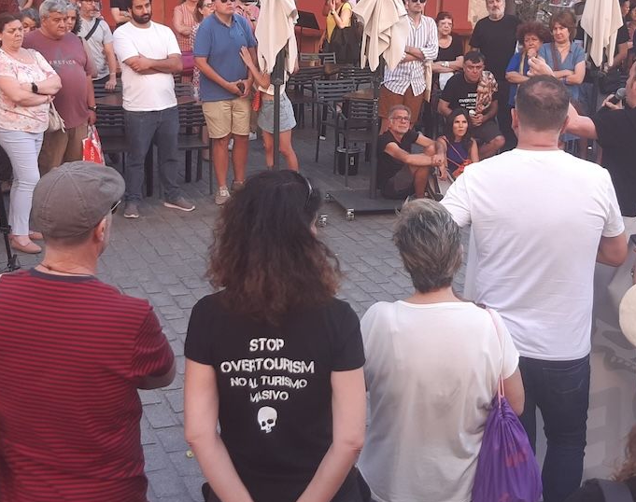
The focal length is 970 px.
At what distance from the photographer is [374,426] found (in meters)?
3.08

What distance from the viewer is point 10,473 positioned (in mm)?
2730

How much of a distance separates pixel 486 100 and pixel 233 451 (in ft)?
23.6

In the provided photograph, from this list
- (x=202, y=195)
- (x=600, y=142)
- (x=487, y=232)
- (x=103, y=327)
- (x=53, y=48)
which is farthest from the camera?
(x=202, y=195)

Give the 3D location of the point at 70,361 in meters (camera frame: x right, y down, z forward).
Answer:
(-0.66, 0.29, 2.58)

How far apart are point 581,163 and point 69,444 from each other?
2.08 metres

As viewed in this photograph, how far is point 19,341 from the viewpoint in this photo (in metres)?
2.61

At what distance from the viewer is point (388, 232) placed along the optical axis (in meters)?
8.41

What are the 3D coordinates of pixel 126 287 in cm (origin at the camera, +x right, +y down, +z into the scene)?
(-137, 26, 694)

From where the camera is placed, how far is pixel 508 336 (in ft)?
9.88

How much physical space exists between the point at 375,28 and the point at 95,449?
6.74 metres

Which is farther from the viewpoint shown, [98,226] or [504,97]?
[504,97]

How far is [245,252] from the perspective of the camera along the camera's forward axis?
99.0 inches

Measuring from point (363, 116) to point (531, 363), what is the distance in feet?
21.4

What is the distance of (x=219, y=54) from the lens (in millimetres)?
8600

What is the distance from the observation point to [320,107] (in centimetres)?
1234

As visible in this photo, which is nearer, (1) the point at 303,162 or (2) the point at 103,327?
(2) the point at 103,327

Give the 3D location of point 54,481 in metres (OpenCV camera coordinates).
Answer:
(-0.72, 0.63, 2.67)

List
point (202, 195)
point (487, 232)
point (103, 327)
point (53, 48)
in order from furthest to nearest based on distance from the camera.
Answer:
point (202, 195) → point (53, 48) → point (487, 232) → point (103, 327)

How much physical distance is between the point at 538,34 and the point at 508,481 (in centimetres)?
736

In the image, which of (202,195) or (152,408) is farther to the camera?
(202,195)

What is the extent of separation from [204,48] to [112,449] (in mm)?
6346

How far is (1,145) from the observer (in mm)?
7214
